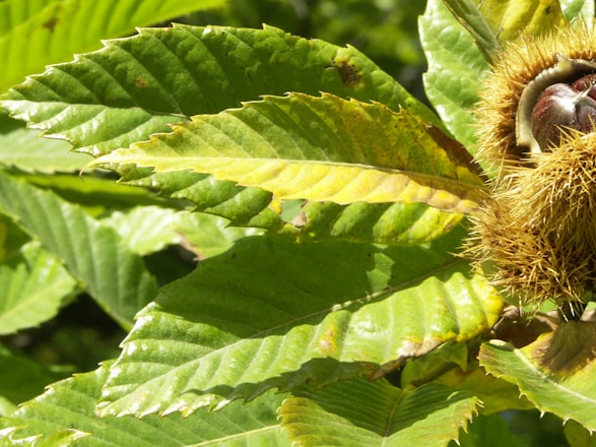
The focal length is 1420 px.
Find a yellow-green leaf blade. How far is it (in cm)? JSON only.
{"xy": [317, 152], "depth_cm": 37.5}
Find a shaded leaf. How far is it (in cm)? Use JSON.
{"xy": [291, 321], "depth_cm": 37.3}
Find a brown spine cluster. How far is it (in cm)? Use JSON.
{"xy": [588, 174], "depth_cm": 37.3}
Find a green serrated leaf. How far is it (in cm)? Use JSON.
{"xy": [188, 89], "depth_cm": 39.3}
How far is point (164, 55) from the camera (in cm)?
39.0
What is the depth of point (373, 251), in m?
0.396
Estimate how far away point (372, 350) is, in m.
0.363
